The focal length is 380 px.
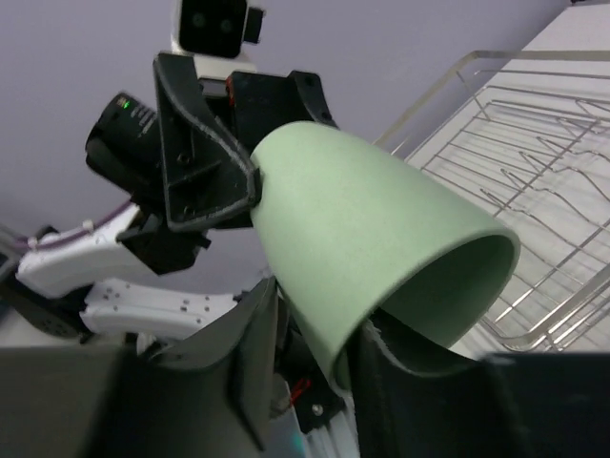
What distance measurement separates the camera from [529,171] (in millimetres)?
498

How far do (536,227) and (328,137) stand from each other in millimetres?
403

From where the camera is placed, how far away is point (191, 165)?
0.19m

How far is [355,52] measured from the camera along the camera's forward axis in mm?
656

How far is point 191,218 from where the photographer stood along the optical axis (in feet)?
0.61

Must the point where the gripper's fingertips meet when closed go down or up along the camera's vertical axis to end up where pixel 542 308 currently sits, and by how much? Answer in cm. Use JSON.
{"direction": "down", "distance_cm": 6.0}

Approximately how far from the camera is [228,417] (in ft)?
0.20

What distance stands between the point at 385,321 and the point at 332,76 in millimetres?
643

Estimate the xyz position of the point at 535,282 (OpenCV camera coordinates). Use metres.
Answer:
(0.248, 0.053, 0.414)

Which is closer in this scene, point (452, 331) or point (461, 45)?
point (452, 331)

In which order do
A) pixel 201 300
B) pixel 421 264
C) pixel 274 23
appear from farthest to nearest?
pixel 274 23, pixel 201 300, pixel 421 264

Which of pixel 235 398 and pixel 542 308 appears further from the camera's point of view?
pixel 542 308

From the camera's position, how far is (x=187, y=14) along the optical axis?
0.23 metres

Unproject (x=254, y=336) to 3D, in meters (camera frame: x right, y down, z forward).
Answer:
(-0.014, 0.025, 0.091)

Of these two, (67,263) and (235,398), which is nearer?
(235,398)

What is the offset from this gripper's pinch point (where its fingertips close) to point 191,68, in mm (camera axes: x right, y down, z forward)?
(-66, -110, 57)

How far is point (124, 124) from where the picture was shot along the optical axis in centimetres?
28.3

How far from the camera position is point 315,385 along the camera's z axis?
508 millimetres

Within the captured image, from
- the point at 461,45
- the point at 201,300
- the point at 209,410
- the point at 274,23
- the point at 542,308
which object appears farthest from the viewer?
the point at 461,45

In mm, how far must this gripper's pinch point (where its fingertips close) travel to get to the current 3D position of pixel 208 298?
378

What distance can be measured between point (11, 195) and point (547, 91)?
0.89 m

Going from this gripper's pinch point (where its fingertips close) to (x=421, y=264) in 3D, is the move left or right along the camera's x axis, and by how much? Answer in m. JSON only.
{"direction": "right", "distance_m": 0.029}

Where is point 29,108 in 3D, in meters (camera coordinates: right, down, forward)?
(-0.439, -0.196, 0.573)

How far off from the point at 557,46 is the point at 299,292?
74.2cm

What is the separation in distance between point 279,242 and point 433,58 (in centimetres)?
69.9

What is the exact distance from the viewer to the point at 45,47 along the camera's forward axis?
1.786 ft

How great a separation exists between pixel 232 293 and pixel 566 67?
0.74 m
